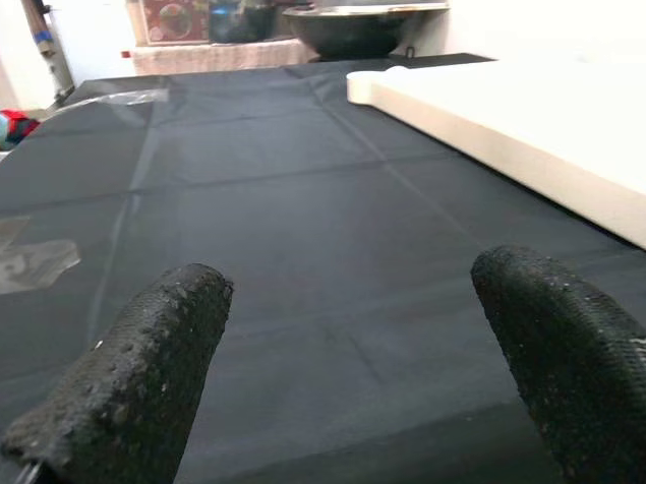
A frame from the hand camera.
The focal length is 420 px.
how far apart the point at (512, 299) and the point at (54, 162)
Answer in cm. Leave out the unit.
Answer: 45.9
What's the distance to the point at (9, 376) from the camera position, in cm? Leave out the unit.
Answer: 18.8
Using depth, how far is the point at (279, 404) from the point at (376, 55), in cm? Leave out the unit.
Answer: 101.6
Please estimate how far the point at (9, 376) lies from the point at (160, 226). Answer in cm. Leave out the unit.
Answer: 13.9
How far does the camera sit from the point at (54, 162), in cm? Leave out the unit.
Answer: 41.2
From this vantage point, how far off is the point at (391, 39), in cm? Leave out the unit.
Answer: 99.6
